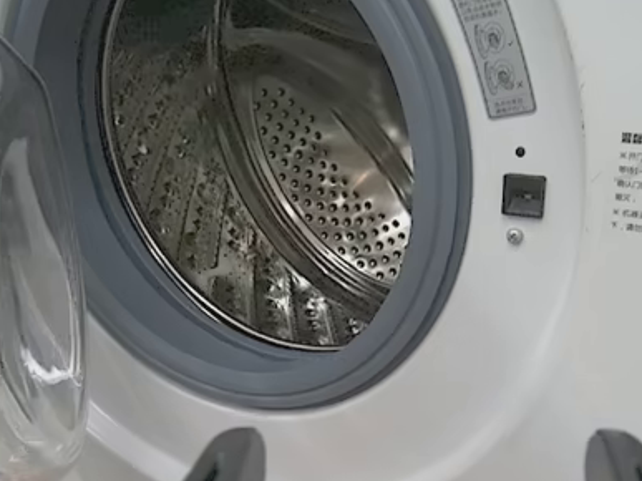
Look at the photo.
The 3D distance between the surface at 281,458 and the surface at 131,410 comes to 13.5 centimeters.
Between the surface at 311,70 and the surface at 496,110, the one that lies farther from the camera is the surface at 311,70.
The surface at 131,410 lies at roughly 63.2 centimeters from the camera.
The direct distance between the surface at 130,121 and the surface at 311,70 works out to 19.8 centimeters.
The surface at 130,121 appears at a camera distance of 80.5 centimeters.
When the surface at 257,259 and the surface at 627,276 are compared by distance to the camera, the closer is the surface at 627,276.
